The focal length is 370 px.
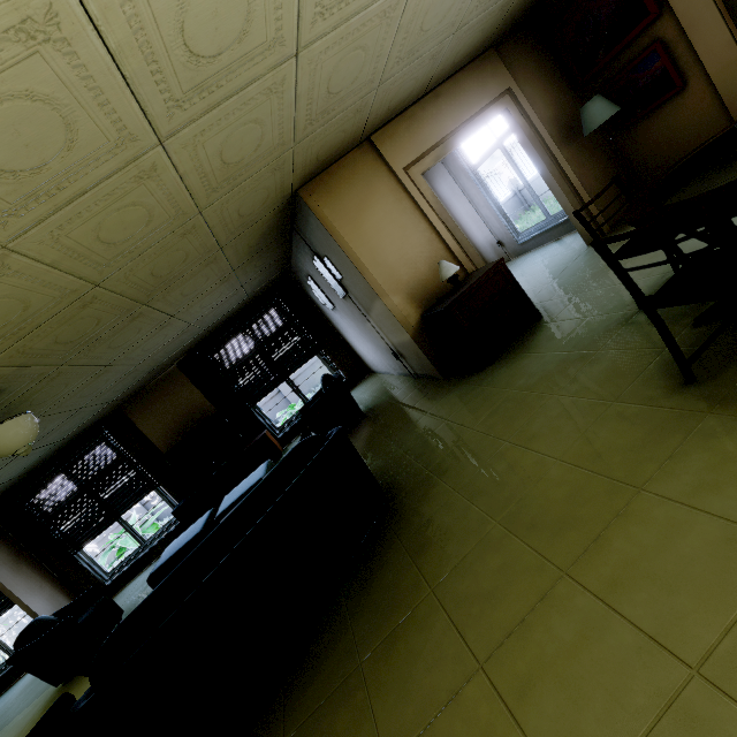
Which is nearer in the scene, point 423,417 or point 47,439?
point 423,417

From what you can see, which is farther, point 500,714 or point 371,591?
point 371,591

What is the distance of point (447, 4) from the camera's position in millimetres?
3010

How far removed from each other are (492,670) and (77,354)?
4388mm

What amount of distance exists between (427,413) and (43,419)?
491cm

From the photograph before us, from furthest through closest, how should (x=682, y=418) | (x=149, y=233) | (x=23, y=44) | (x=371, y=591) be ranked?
(x=149, y=233) > (x=371, y=591) > (x=682, y=418) > (x=23, y=44)

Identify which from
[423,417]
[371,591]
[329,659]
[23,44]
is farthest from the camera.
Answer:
[423,417]

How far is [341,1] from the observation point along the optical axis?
2.16 meters

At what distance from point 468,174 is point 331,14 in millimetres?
5984

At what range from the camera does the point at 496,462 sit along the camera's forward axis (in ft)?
8.10

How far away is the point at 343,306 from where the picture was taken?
615 centimetres

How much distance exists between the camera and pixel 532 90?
4754 mm

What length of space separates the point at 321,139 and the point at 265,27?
5.38 feet

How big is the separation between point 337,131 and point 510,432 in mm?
3226

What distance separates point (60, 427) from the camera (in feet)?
18.5

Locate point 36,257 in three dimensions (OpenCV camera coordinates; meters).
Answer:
(-1.97, -0.66, 2.19)

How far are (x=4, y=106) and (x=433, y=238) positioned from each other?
382 centimetres

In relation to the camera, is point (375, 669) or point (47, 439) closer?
point (375, 669)

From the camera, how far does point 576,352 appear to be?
2945 millimetres

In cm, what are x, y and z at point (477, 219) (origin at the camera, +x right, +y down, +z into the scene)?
(240, -329, 812)

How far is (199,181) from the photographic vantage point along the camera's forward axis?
8.84 feet

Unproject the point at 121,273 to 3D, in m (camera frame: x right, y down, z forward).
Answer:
(-2.03, -0.78, 3.03)

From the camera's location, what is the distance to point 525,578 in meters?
1.63
